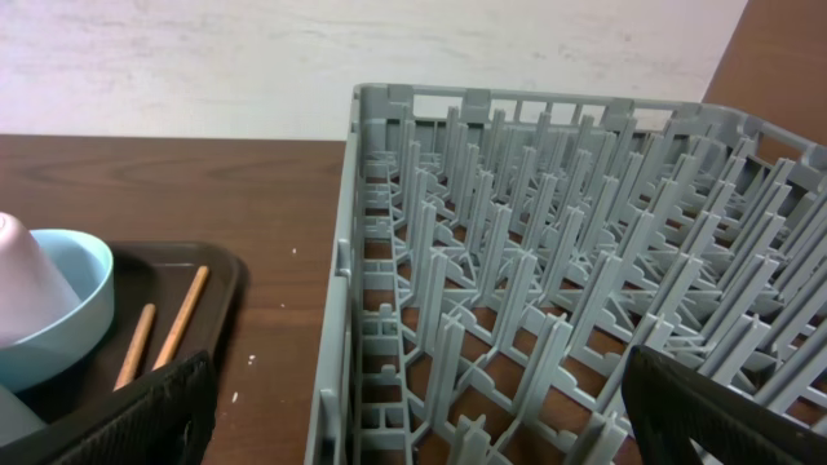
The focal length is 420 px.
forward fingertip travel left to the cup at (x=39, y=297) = 123 millimetres
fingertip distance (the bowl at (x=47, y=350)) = 254 millimetres
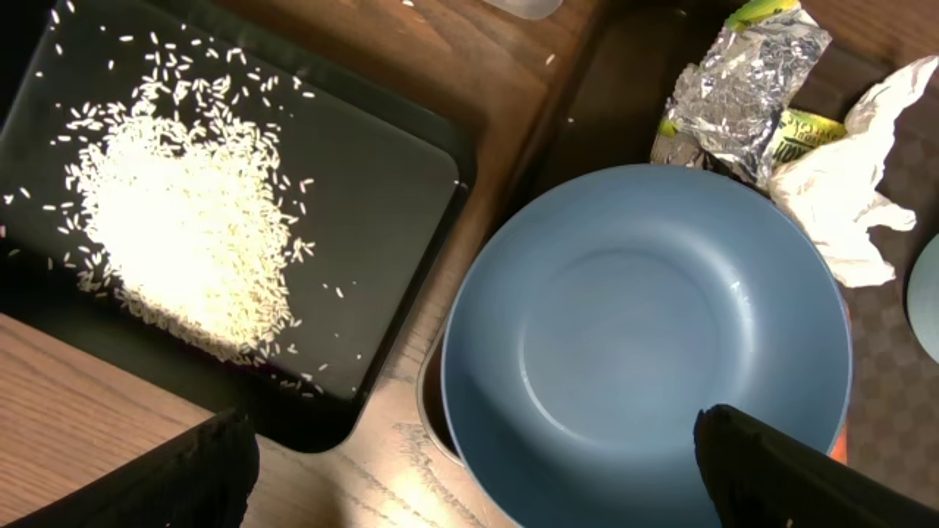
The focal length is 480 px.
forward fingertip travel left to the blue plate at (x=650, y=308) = 167 millimetres
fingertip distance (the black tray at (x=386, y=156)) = 208 millimetres
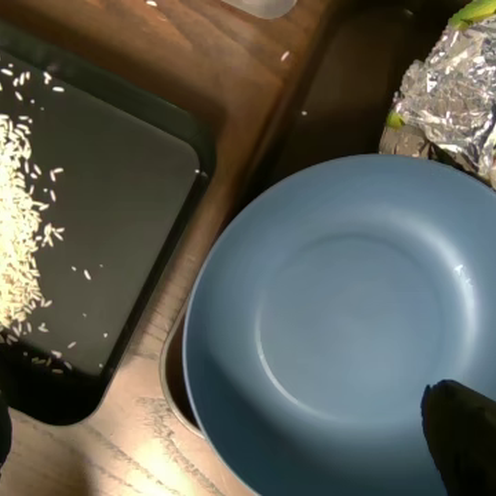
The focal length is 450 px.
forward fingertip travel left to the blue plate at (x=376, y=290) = 167 millimetres
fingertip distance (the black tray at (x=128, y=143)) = 209 millimetres
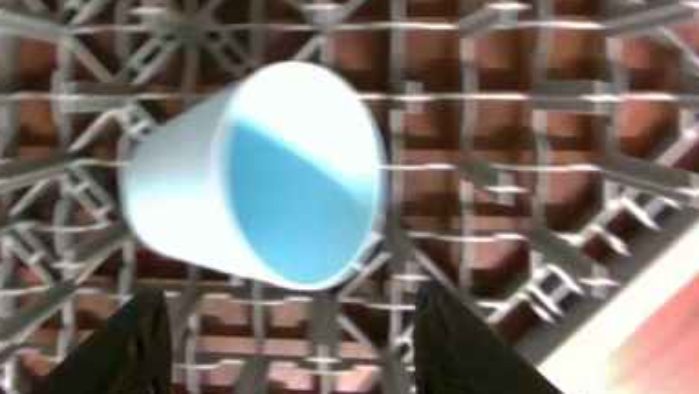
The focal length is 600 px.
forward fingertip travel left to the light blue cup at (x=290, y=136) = 139 millimetres
